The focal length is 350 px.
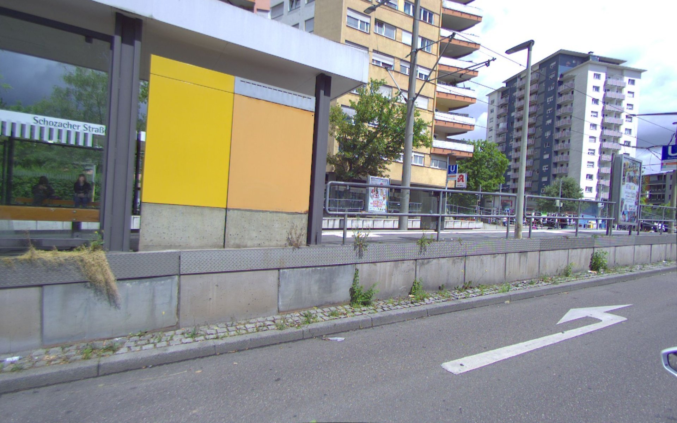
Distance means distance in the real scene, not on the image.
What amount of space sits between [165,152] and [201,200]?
63 cm

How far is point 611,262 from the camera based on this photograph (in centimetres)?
933

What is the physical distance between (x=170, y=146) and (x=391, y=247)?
132 inches

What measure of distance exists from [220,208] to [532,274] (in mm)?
6449

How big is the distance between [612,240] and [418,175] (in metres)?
26.2

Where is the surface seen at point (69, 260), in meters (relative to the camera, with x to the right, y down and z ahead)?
(-2.68, 0.44, 3.43)

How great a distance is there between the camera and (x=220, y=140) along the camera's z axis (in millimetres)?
4176

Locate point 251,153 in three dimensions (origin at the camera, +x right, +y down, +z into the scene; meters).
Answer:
(-1.13, -0.73, 4.35)

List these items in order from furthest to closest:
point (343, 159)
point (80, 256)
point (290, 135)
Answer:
point (343, 159) > point (290, 135) > point (80, 256)

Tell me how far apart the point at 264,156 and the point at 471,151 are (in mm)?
43444

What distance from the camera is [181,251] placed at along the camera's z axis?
3.95m

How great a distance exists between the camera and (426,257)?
5928mm

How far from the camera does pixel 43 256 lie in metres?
3.32

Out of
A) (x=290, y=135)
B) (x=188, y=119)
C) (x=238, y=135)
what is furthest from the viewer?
(x=290, y=135)

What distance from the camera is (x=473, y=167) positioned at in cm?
4407

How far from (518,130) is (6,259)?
27.4 ft

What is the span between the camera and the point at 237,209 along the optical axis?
434 cm

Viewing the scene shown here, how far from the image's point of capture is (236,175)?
4.30 meters

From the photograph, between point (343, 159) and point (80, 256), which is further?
point (343, 159)

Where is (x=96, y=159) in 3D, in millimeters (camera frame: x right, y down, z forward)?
(-2527, -545, 3592)

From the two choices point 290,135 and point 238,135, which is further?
point 290,135

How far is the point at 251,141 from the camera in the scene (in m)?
4.35
